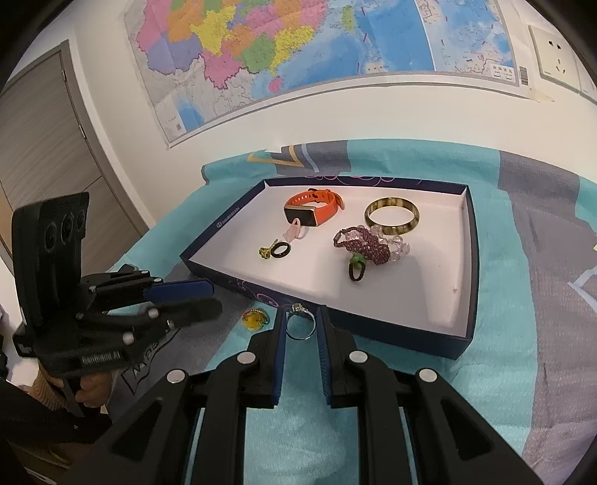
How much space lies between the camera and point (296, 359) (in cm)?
15.8

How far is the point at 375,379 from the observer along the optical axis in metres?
0.065

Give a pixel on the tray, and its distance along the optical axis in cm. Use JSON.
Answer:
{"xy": [471, 261], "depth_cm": 14.6}

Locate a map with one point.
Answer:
(299,49)

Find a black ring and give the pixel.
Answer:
(281, 250)

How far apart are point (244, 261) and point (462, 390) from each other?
0.798 feet

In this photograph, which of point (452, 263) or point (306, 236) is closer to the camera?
point (452, 263)

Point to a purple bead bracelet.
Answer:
(368, 243)

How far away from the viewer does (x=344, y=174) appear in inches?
14.66

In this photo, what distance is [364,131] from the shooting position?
32.9cm

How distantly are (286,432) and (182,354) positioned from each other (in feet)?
0.418

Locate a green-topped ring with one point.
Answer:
(356,267)

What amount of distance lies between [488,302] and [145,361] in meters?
0.331

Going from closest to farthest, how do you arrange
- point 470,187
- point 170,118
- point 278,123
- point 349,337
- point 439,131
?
point 349,337 < point 470,187 < point 439,131 < point 278,123 < point 170,118

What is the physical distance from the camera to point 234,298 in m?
0.223

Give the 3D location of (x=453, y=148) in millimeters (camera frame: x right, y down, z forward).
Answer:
(228, -162, 254)

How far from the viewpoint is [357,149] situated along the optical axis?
0.340 meters

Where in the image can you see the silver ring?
[299, 324]

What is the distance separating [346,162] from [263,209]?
0.555ft

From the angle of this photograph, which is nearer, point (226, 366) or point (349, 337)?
point (226, 366)

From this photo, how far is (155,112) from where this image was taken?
537mm

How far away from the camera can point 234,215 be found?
0.317m

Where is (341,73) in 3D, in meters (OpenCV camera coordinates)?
(0.067, -0.292, 0.270)
